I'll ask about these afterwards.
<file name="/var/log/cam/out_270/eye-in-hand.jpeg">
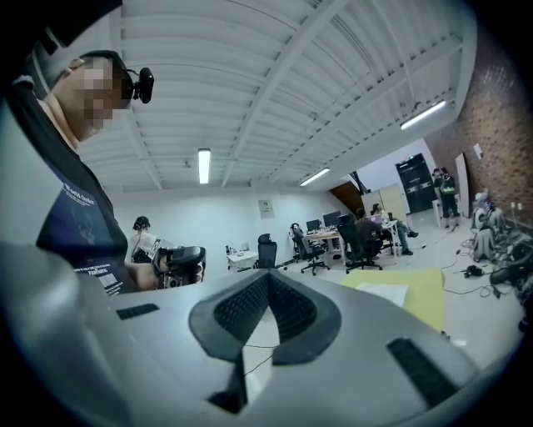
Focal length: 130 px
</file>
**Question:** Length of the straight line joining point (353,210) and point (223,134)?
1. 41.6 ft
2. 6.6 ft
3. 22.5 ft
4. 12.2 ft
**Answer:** 3

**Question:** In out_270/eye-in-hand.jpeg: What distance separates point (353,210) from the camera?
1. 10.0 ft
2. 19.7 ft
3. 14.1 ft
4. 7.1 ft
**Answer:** 2

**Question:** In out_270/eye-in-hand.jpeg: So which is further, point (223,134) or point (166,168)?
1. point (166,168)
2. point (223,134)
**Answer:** 1

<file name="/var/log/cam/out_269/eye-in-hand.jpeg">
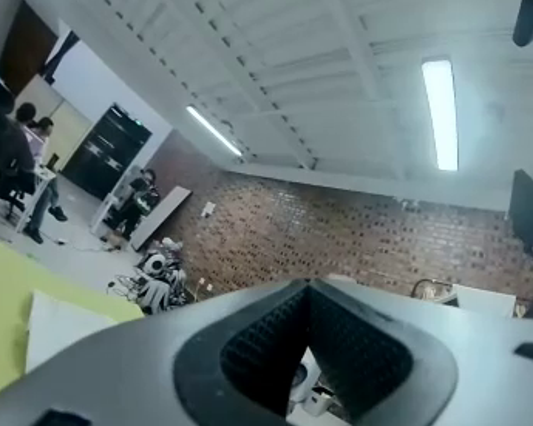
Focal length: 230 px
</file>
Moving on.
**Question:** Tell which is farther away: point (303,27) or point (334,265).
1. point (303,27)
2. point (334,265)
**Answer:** 2

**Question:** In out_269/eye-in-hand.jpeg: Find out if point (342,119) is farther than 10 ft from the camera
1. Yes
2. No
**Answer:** 2

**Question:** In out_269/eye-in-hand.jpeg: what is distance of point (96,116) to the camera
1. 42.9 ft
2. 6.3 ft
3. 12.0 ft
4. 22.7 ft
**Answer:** 4

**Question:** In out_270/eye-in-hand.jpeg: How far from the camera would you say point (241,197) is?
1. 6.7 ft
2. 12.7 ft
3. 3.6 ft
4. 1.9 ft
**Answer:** 2

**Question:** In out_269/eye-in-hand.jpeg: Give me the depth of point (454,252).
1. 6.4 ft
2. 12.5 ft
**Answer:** 1

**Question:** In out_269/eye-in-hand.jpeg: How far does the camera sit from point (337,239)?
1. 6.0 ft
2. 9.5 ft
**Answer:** 2

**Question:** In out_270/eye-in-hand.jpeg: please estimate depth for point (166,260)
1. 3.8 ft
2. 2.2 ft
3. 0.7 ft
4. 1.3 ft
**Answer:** 3

